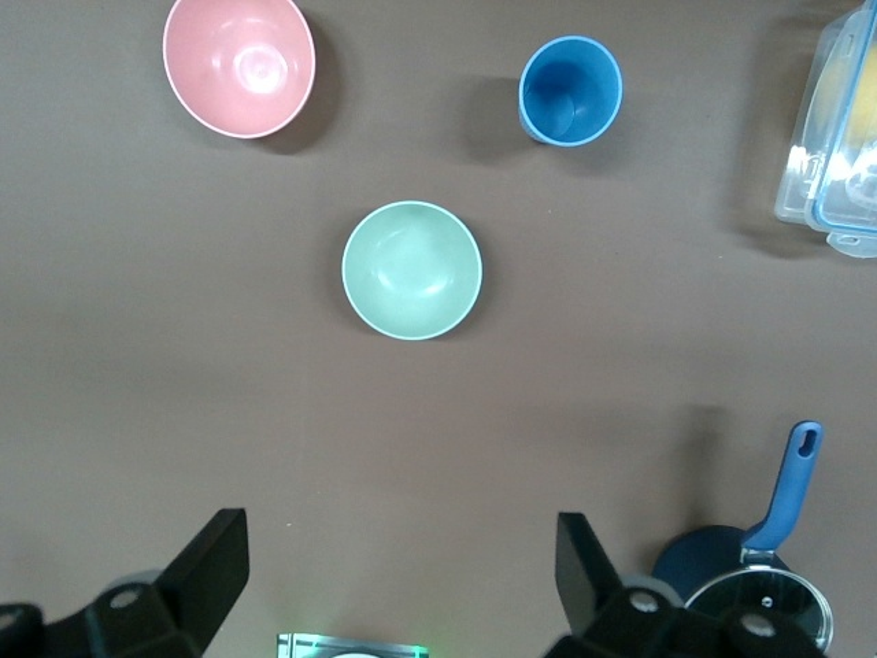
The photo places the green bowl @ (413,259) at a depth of 553mm.
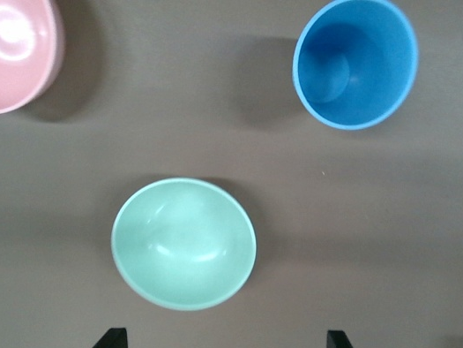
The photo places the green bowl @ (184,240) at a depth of 369mm.
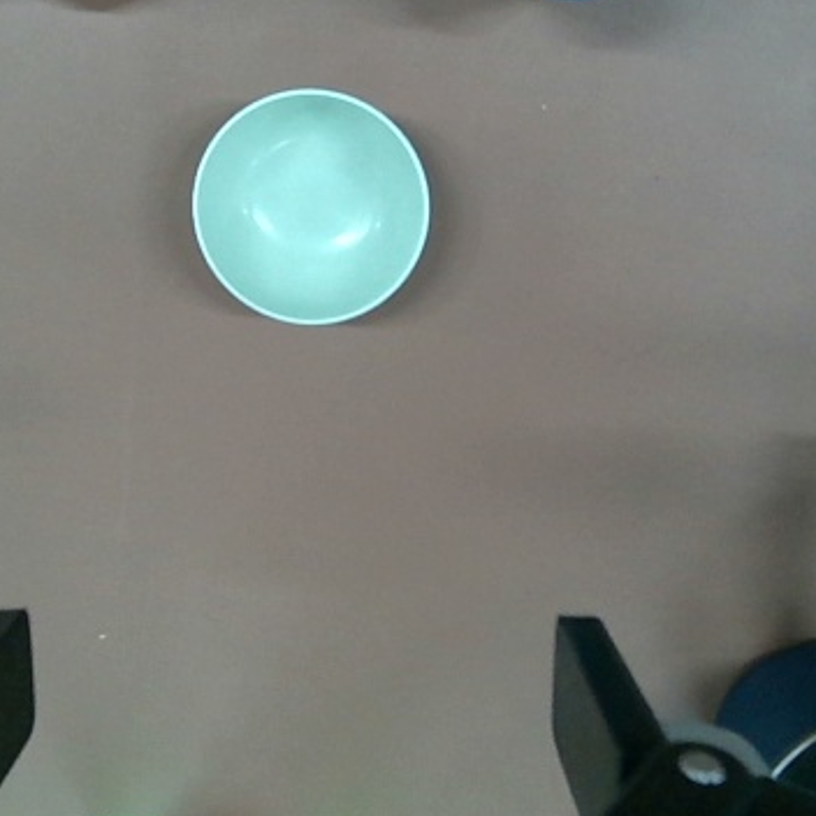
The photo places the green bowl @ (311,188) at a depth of 553mm.
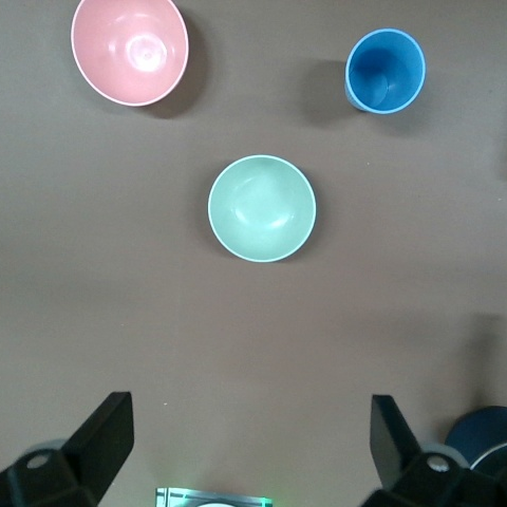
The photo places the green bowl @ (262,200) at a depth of 553mm.
